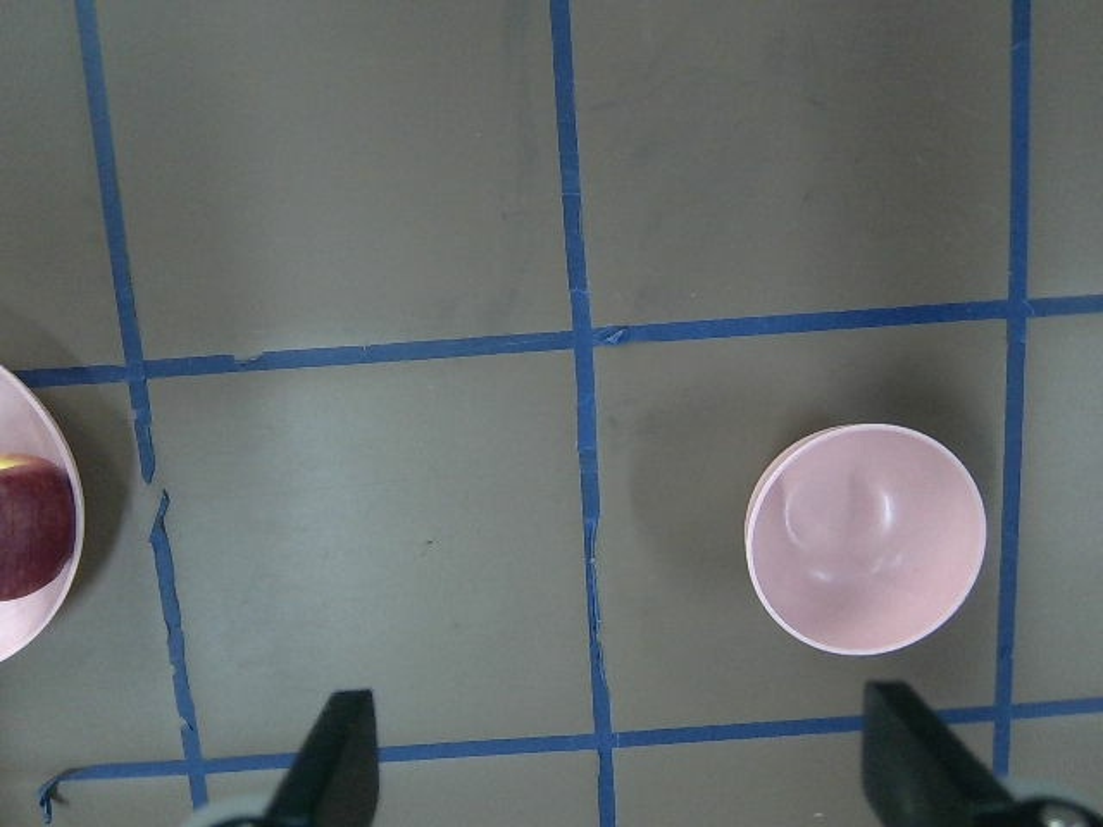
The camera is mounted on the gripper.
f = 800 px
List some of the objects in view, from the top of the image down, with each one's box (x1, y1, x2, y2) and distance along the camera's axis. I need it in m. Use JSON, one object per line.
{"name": "pink bowl", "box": [0, 367, 84, 662], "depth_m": 0.423}
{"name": "pink bowl", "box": [745, 424, 986, 655], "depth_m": 0.443}
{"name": "red apple", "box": [0, 455, 76, 600], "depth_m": 0.389}

